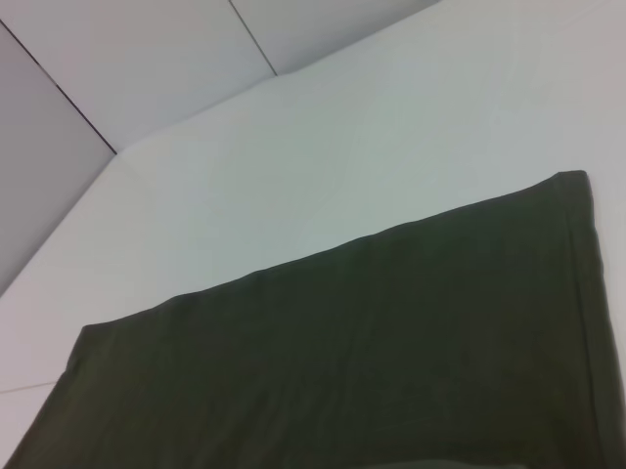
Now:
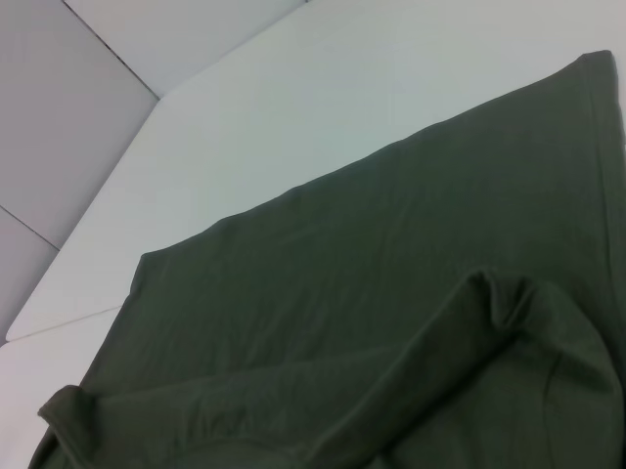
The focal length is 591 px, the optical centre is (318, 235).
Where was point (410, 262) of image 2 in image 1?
[380, 375]
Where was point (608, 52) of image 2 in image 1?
[584, 173]
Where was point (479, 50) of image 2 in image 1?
[452, 152]
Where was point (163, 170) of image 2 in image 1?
[115, 231]
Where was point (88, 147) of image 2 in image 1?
[35, 198]
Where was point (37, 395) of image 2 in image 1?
out of view
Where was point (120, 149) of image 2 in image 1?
[70, 203]
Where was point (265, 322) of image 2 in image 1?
[217, 426]
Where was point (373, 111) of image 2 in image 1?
[342, 200]
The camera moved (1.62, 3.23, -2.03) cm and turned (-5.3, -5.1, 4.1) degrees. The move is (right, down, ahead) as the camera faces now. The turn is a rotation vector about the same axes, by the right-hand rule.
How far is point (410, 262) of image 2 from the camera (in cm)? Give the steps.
Match in image 1: (380, 375)
Lens distortion: small
Corrected for the turn = (380, 375) rotated by (5.3, 5.1, -4.1) degrees = (440, 313)
Disparity in y = 313 - 262 = 51 px
Pixels from centre = 313 - 235 = 78 px
Depth = (focal length * move down - pixels from centre * move ahead) / disparity = (591 * 3.23 - 78 * (-2.03)) / 51 = (1908.93 - (-158.34)) / 51 = 2067.27 / 51 = 40.5 cm
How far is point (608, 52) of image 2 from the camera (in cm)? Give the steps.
Match in image 1: (584, 173)
Lens distortion: small
Corrected for the turn = (584, 173) rotated by (5.3, 5.1, -4.1) degrees = (647, 91)
Disparity in x = 647 - 608 = 39 px
Pixels from centre = 647 - 318 = 329 px
Depth = (focal length * move right - pixels from centre * move ahead) / disparity = (591 * 1.62 - 329 * (-2.03)) / 39 = (957.42 - (-667.87)) / 39 = 1625.29 / 39 = 41.7 cm
